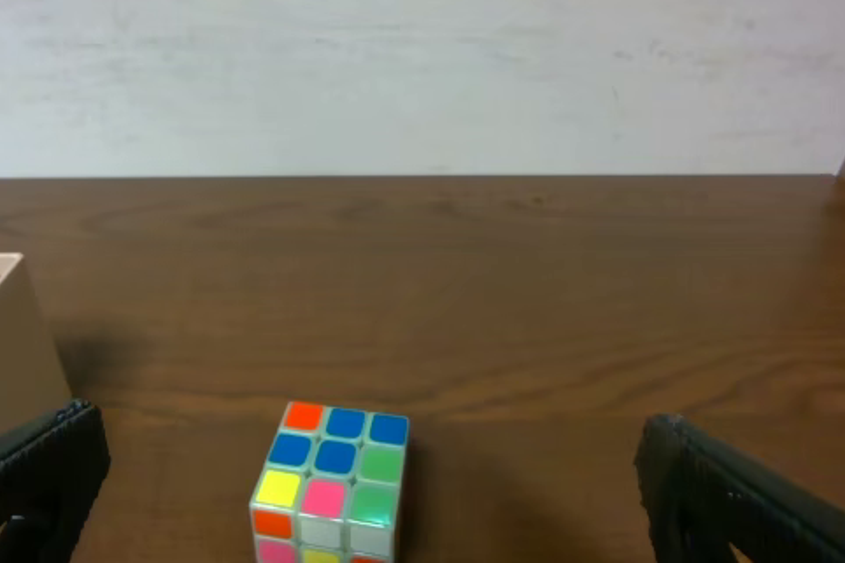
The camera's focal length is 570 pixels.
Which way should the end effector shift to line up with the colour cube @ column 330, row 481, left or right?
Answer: left
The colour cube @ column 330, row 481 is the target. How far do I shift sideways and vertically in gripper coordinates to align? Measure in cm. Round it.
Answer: 1 left, then 11 down
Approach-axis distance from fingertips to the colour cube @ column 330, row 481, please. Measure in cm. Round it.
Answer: 9
